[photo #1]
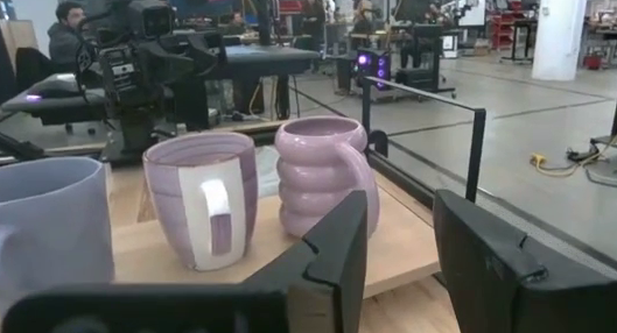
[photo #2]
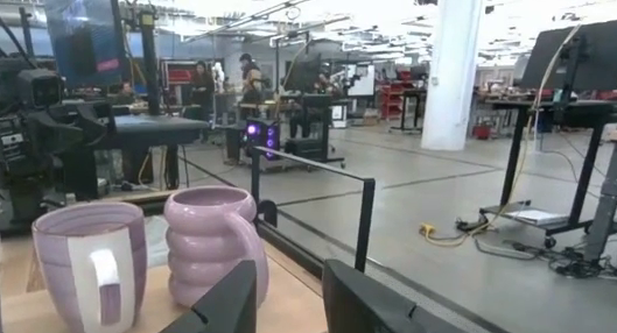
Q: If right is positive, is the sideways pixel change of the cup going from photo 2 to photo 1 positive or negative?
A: positive
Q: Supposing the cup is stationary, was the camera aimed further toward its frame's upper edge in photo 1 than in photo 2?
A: no
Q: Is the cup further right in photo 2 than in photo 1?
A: no
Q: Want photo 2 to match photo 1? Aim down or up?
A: down
